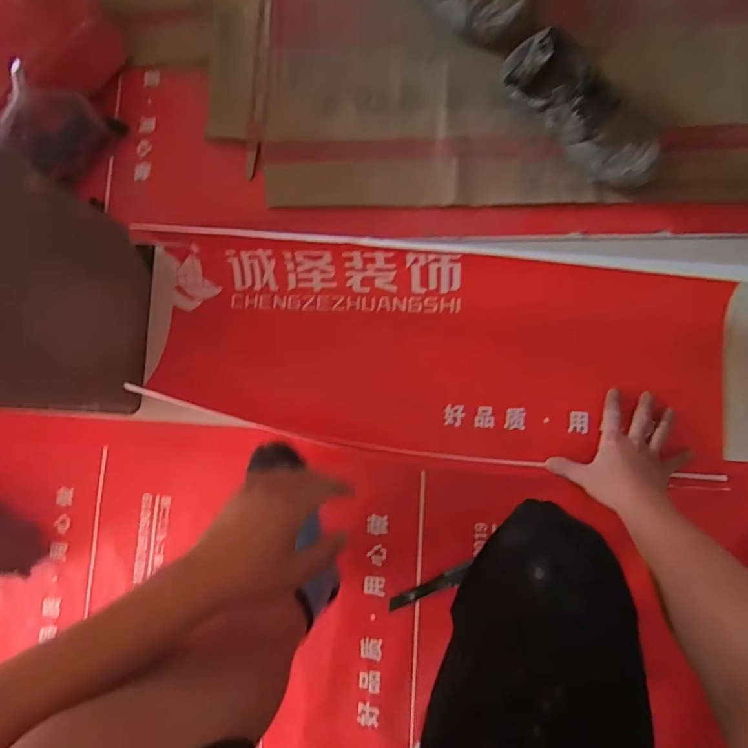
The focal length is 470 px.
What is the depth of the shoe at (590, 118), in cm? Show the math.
Opposite edges: (520, 42), (650, 180)
Real size across the line of sight ~ 25.2 cm
Size in pixels = sqrt((650 - 520)**2 + (180 - 42)**2) = 190 px
Depth = focal length * real size / size in pixels = 470 * 25.2 / 190 = 62.3 cm
